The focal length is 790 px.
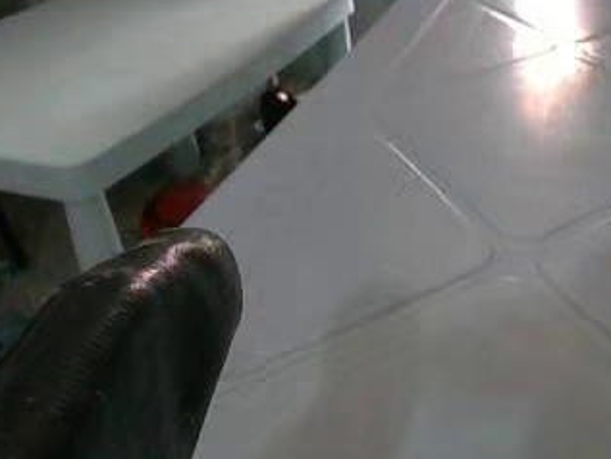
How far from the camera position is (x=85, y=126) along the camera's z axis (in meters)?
0.98

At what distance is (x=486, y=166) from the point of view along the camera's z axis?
0.846ft

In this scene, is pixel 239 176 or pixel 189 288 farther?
pixel 239 176

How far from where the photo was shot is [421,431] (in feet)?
0.54

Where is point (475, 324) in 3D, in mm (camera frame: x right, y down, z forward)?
(42, 24, 190)

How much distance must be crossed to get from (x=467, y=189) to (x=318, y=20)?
1.13 m

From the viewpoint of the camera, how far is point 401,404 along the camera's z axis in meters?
0.17

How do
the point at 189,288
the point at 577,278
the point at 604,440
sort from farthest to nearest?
the point at 577,278 → the point at 604,440 → the point at 189,288

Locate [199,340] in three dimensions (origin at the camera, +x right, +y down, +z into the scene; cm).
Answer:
(-1.2, 1.3, 9.4)

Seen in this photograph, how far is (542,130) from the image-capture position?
277mm

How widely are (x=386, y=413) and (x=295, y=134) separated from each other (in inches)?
5.84

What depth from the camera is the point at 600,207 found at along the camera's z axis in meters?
0.23

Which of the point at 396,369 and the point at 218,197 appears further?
the point at 218,197

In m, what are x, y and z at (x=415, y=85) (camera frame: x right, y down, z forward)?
(0.045, -0.059, 0.324)

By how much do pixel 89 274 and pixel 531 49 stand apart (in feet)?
1.00

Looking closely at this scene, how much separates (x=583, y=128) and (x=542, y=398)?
0.14 metres

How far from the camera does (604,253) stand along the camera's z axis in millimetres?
208

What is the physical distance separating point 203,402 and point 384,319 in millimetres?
105

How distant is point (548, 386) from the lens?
16.9 centimetres

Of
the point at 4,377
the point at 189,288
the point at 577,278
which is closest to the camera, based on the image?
the point at 4,377

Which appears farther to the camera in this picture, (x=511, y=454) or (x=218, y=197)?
(x=218, y=197)

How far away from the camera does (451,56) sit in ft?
1.14

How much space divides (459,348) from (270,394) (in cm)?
4.5
